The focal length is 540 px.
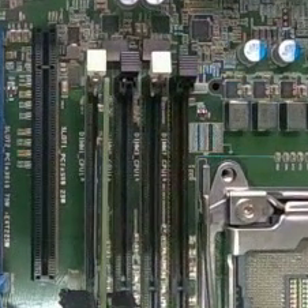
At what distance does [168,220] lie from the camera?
20.2 centimetres

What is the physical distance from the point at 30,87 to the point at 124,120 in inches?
1.44

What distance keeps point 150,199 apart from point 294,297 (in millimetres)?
63

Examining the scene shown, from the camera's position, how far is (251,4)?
20.4 centimetres

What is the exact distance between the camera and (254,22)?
205 mm

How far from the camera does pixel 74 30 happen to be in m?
0.195

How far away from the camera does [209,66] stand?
0.203m

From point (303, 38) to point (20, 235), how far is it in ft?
0.419

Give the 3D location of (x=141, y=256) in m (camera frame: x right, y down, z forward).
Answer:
(-0.005, 0.037, 0.201)

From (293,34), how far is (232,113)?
0.128 feet

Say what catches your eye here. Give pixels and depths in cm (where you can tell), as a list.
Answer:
- silver processor socket (305, 288): 20.9 cm
- long thin green circuit-board stick (104, 184)

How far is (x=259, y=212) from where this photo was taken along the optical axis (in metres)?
0.203

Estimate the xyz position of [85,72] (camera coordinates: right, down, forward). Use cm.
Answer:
(-2.5, -2.9, 19.2)

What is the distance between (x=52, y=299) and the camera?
198 millimetres

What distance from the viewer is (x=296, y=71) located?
8.17 inches
